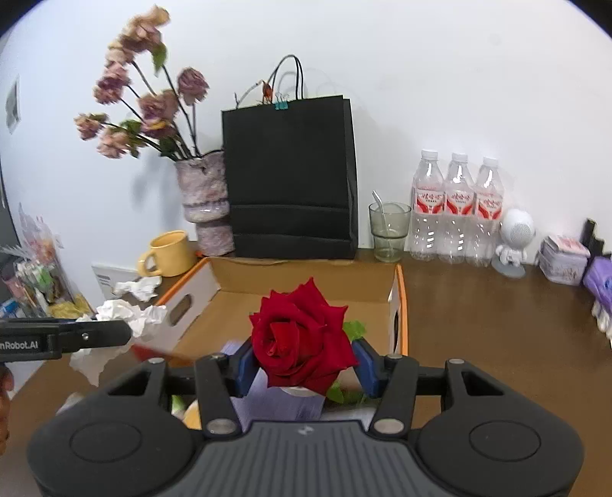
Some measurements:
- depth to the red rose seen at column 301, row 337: 120 millimetres
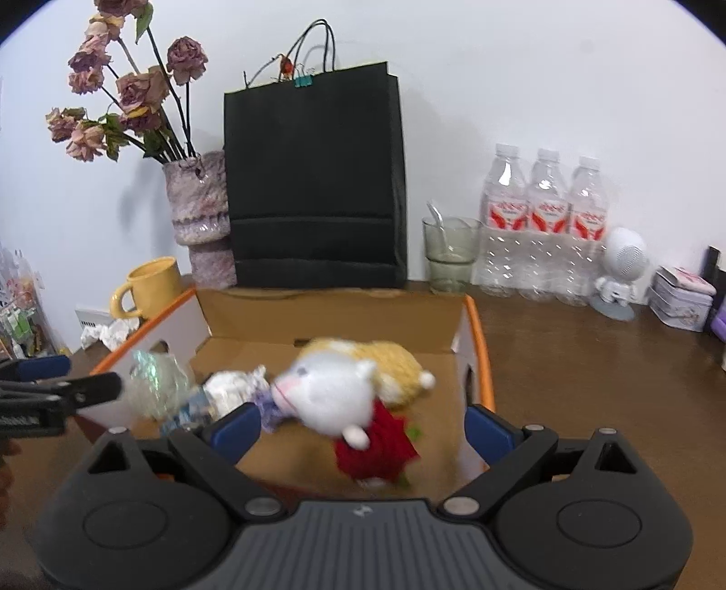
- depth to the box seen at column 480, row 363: 234 millimetres
